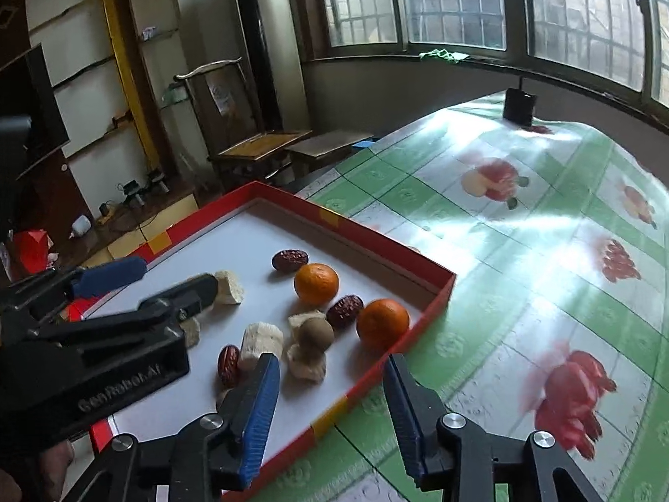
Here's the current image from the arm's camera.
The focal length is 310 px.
I'm curious, is the small brown round fruit at column 316, row 336 wider than 1 centimetre?
=> Yes
The red-rimmed white tray at column 236, row 234 stays put while the small brown round fruit at column 316, row 336 is moved to it. Is that move closer to the camera or farther from the camera?
=> Farther
If the small brown round fruit at column 316, row 336 is your reference, is the red-rimmed white tray at column 236, row 234 up or down in this image?
=> Up
